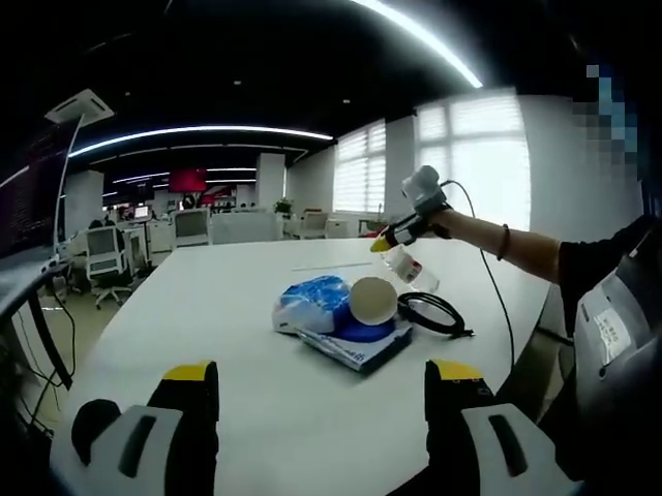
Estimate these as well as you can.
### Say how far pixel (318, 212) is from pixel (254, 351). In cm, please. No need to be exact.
I get 340 cm.

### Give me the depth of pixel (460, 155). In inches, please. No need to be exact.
It's roughly 82 in from the lens.

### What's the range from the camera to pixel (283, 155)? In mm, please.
Looks like 5681 mm.

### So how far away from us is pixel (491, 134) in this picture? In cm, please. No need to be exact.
It's roughly 162 cm from the lens.

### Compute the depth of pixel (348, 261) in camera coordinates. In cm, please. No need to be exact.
I'd say 78 cm.

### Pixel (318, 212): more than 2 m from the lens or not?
yes

